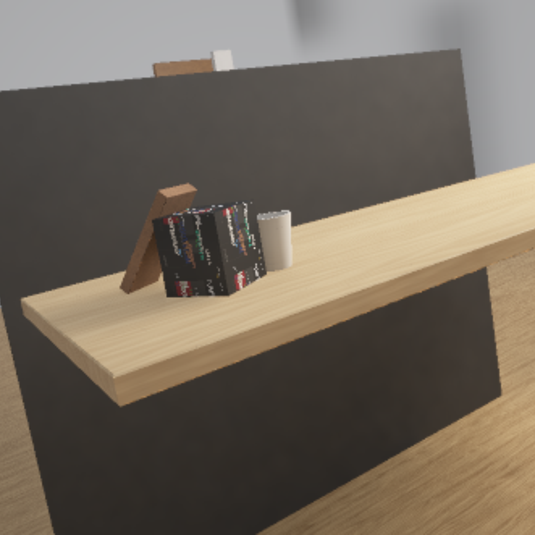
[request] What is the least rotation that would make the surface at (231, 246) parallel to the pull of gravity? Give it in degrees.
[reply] 0
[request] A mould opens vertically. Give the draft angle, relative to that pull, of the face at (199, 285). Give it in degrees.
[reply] 0
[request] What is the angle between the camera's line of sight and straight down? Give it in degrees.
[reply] 78
